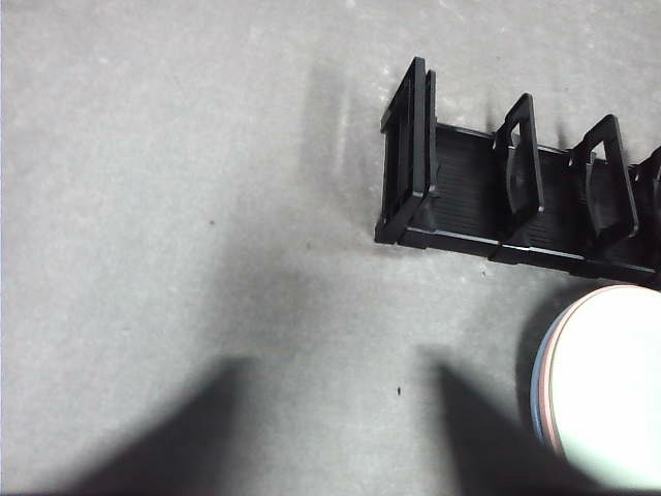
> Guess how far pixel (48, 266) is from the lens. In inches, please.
12in.
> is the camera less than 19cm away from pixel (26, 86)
No.
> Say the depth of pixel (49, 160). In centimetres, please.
34cm.
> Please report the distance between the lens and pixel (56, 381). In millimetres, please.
285mm.
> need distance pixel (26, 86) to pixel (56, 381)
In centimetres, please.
22cm.
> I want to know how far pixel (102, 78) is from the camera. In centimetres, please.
37cm.
